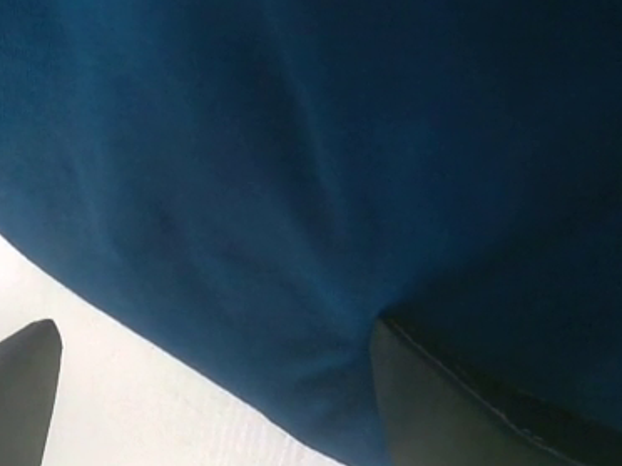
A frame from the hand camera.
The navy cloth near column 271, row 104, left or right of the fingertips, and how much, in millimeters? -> 12 millimeters to the right.
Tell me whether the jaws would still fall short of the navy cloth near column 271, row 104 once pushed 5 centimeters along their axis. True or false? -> false
